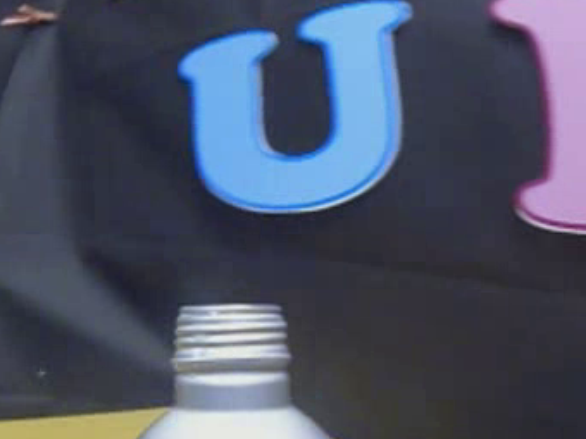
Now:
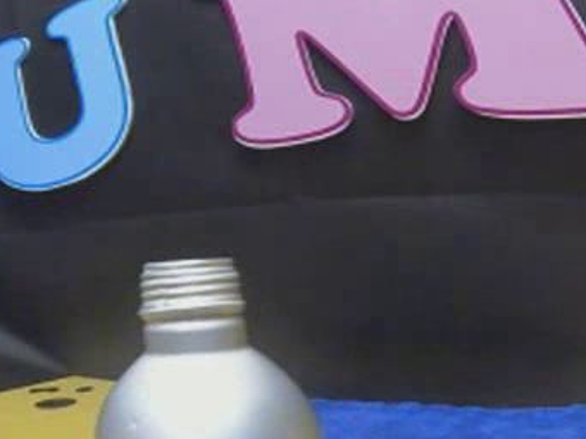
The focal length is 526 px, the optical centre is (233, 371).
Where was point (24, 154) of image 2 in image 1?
[247, 166]
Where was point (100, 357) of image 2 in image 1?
hidden
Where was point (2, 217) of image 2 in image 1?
[199, 227]
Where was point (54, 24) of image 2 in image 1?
[310, 25]
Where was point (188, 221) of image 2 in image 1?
[433, 286]
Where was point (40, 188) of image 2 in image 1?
[259, 209]
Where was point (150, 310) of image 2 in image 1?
moved
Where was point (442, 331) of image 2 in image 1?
out of view
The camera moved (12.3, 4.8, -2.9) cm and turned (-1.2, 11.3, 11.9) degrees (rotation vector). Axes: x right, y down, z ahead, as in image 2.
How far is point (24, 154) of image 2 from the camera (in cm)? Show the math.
Same point in image 1: (247, 166)
Lens distortion: too large to triangulate
Depth ~ 58.6 cm
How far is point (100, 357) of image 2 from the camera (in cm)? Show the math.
Same point in image 1: hidden, so can't triangulate
Depth ~ 74.8 cm
